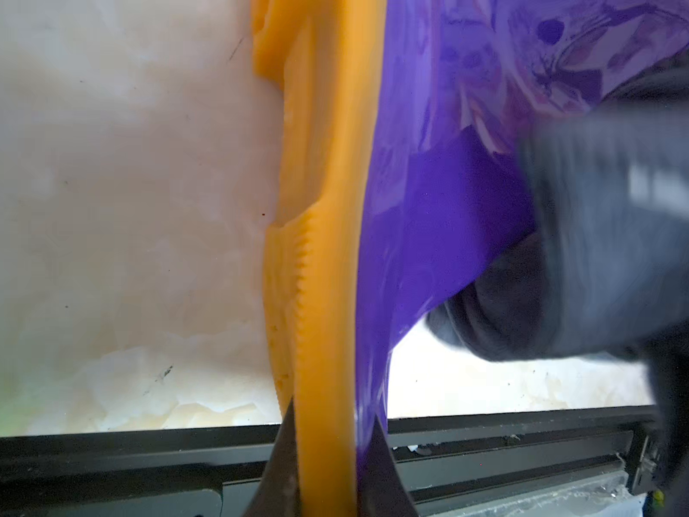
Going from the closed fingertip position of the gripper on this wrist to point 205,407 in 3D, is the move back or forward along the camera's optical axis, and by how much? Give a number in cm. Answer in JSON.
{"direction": "forward", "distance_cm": 3.1}

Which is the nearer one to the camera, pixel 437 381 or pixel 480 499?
pixel 437 381

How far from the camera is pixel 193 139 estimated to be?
4.36 inches

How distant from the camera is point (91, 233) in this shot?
0.101 m

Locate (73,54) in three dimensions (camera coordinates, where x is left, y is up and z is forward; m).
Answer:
(0.094, 0.066, 0.091)

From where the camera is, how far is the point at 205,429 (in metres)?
0.129

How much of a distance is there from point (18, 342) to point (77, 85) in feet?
0.291

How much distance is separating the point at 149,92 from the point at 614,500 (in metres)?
0.484

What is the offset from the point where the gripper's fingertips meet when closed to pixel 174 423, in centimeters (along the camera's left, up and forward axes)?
(6.8, -2.0, 2.7)

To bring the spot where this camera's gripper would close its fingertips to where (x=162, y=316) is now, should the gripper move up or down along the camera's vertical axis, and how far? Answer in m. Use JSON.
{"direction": "up", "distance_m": 0.025}

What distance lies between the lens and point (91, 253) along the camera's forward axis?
101 millimetres

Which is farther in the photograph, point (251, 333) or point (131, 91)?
point (251, 333)

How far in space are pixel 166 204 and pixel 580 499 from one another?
1.299 ft

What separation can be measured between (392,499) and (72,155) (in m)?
0.139

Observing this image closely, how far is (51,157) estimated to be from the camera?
0.303ft

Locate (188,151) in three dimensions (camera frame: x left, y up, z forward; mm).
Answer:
(63, 41, 111)

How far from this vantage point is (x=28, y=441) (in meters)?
0.100

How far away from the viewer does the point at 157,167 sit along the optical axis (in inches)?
4.20

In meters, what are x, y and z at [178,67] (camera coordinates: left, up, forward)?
(0.064, 0.069, 0.105)

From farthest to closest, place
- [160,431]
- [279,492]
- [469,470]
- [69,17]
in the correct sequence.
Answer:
[469,470]
[160,431]
[69,17]
[279,492]

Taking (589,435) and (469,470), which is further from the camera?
(589,435)

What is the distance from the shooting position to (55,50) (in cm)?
8.9

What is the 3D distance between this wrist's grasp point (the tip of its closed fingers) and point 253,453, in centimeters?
6.7

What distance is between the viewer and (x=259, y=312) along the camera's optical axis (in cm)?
13.3

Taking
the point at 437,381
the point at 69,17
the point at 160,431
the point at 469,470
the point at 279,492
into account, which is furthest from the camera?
the point at 469,470

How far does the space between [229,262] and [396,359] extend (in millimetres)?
108
